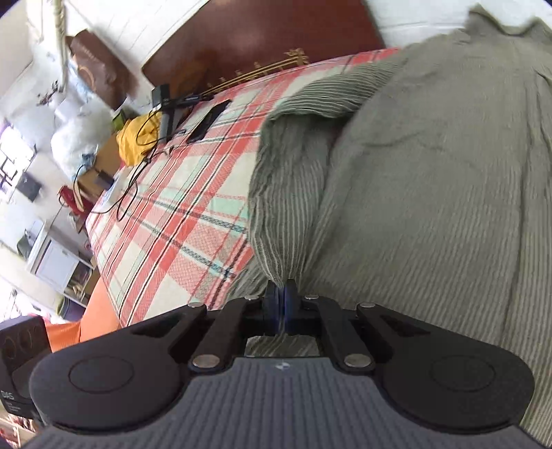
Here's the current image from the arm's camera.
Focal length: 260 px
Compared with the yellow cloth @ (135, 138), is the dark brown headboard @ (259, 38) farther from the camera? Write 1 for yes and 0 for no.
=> 0
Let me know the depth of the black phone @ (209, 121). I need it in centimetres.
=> 57.6 centimetres or so.
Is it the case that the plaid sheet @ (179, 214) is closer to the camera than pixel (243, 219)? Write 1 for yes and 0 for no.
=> 0
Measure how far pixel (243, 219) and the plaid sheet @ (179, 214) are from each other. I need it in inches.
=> Best guess: 6.2 inches.
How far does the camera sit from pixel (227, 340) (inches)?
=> Close to 2.6 inches.
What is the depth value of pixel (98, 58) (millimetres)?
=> 634 millimetres from the camera.
